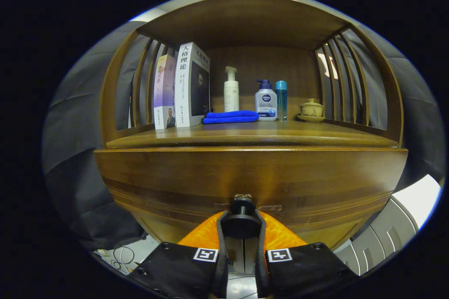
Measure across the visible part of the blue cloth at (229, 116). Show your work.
Actual size ≈ 12.9 cm
Edge pixels: (203, 118), (259, 115)
Apparent size = √((259 − 203)² + (118 − 115)²) = 56 px
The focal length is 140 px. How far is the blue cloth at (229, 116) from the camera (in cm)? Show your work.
Distance from the camera = focal length × actual size ÷ apparent size = 140 × 12.9 ÷ 56 = 32.2 cm
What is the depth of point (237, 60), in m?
0.382
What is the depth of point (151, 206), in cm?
16.8
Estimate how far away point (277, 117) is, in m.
0.369
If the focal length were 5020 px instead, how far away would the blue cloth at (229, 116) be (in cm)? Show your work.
Distance from the camera = focal length × actual size ÷ apparent size = 5020 × 12.9 ÷ 56 = 1156.4 cm
